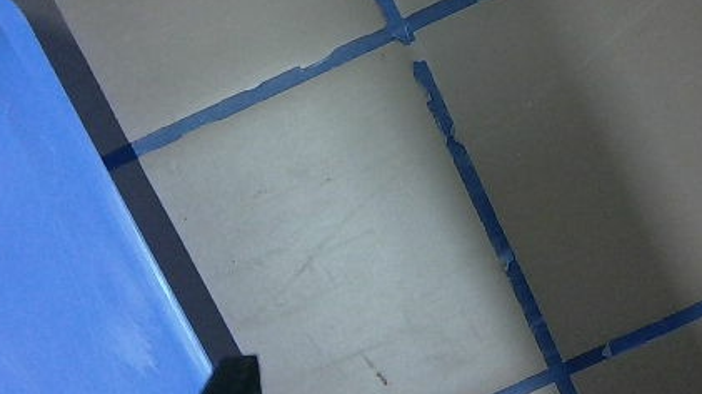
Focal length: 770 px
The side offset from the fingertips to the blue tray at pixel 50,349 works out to 24 cm left.
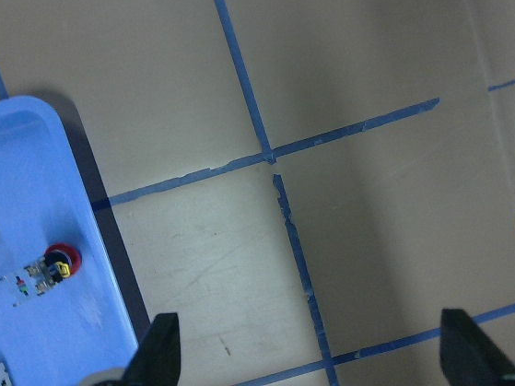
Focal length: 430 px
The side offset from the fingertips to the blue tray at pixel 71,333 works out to 24 cm left.
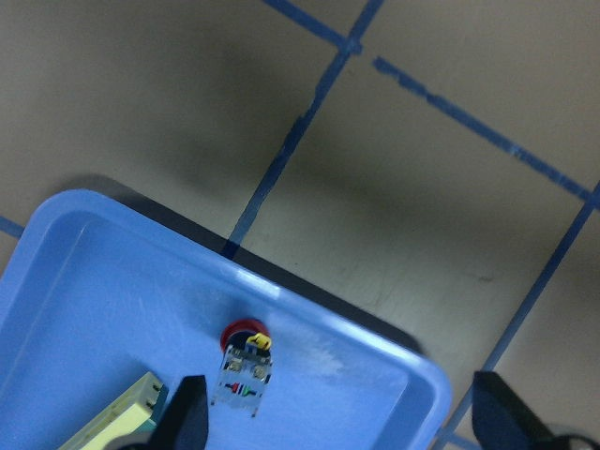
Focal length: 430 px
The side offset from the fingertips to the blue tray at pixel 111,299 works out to 14 cm left.
